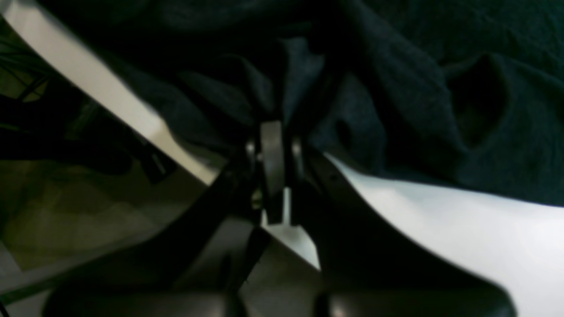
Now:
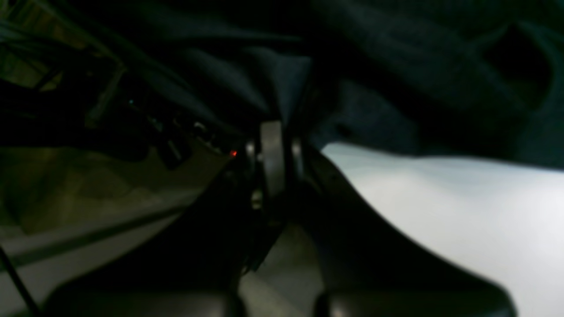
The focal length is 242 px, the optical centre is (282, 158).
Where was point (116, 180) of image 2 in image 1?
[96, 194]
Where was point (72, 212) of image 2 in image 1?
[48, 226]
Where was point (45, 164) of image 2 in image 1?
[22, 176]
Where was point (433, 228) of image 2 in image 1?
hidden
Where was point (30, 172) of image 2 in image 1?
[5, 184]
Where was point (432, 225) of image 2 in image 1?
hidden
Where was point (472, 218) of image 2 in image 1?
hidden
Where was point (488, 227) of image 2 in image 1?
hidden
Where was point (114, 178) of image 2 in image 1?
[94, 191]
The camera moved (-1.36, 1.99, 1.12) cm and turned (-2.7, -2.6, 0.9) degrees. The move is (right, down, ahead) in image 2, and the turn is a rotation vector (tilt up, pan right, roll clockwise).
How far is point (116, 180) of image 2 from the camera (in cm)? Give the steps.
Match in image 1: (96, 194)
Lens distortion: small
Without the rotation = (96, 194) rotated by (2.7, 2.6, -0.9) degrees = (114, 184)
Parallax in y = 184 - 180 = 4 px, too small to triangulate
Depth by eye ≈ 111.7 cm
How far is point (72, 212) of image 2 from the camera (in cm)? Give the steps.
Match in image 1: (48, 226)
Lens distortion: small
Without the rotation = (48, 226) rotated by (2.7, 2.6, -0.9) degrees = (72, 215)
Parallax in y = 215 - 212 = 3 px, too small to triangulate
Depth by eye ≈ 115.4 cm
